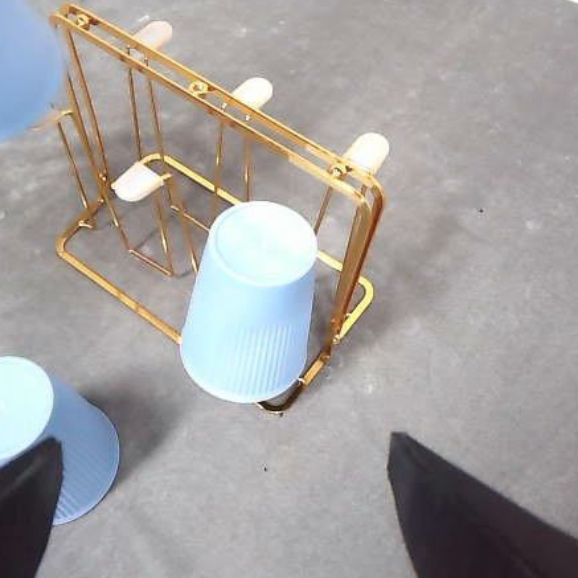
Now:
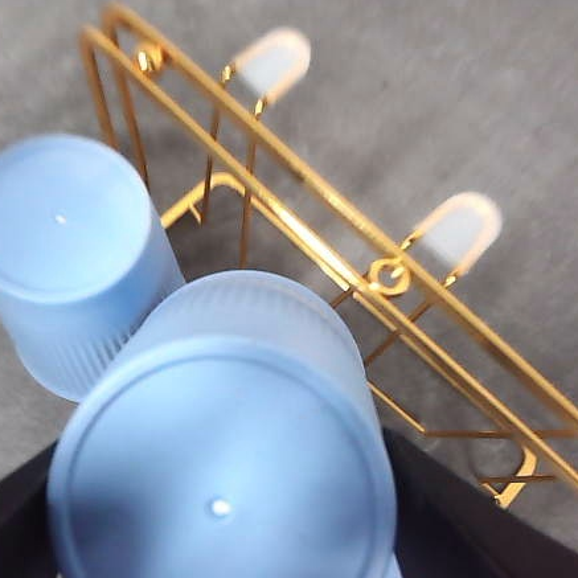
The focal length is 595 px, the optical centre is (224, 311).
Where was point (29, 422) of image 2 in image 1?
[34, 305]
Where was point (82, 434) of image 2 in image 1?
moved
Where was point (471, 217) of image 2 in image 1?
[256, 88]
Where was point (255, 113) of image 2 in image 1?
[145, 59]
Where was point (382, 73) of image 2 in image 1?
hidden
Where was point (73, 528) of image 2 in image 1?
moved
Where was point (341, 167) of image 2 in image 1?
[233, 142]
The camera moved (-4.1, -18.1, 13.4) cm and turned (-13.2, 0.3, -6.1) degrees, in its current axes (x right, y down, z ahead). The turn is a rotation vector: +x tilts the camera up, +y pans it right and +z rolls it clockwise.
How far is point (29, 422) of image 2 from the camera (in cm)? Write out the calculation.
Match in image 1: (34, 305)
Lens distortion: small
Corrected for the turn = (34, 305) rotated by (13.2, -0.3, 6.1) degrees = (33, 144)
Disparity in y = 144 - 422 = -278 px
Pixels from centre = 144 - 311 = -167 px
Depth = (focal length * move down - pixels from centre * move ahead) / disparity = (595 * (-18.1) - (-167) * 13.4) / (-278) = (-10769.5 - (-2237.8)) / (-278) = -8531.7 / (-278) = 30.7 cm
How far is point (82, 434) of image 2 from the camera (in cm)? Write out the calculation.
Match in image 1: it moved, so can't triangulate
Depth: about 9.4 cm
